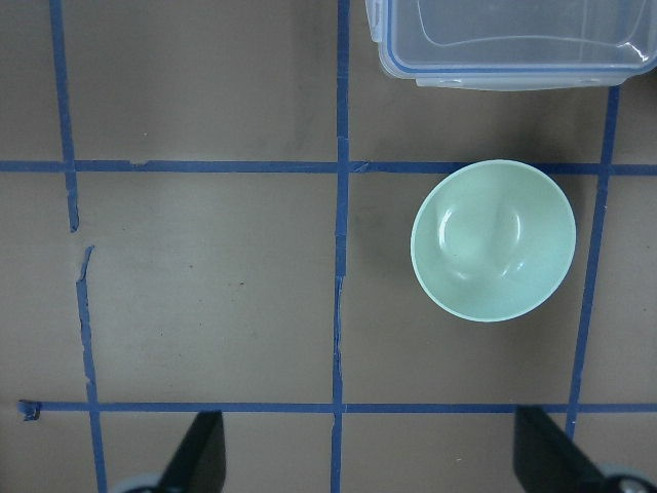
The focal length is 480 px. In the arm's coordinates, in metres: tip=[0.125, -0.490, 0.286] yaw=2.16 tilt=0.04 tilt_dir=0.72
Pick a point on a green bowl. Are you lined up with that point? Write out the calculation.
Green bowl: at (494, 233)
Spot straight below the gripper: (342, 261)
Offset right in the picture: about 0.140 m
Offset up in the picture: about 0.023 m
Picture right, in the arm's axes = (cos(yaw), sin(yaw)) = (cos(2.16), sin(2.16)) = (-0.556, 0.831)
Picture up, in the arm's axes = (-sin(yaw), cos(yaw)) = (-0.831, -0.556)
Move = offset right * picture right + offset up * picture up = 0.140 * (-0.556, 0.831) + 0.023 * (-0.831, -0.556) = (-0.097, 0.104) m
Goal = tip + move = (0.125, -0.490) + (-0.097, 0.104) = (0.028, -0.386) m
Length of the move = sqrt((-0.097)^2 + 0.104^2) = 0.142 m
Lined up (within 0.02 m)? 0.142 >= 0.02, so no
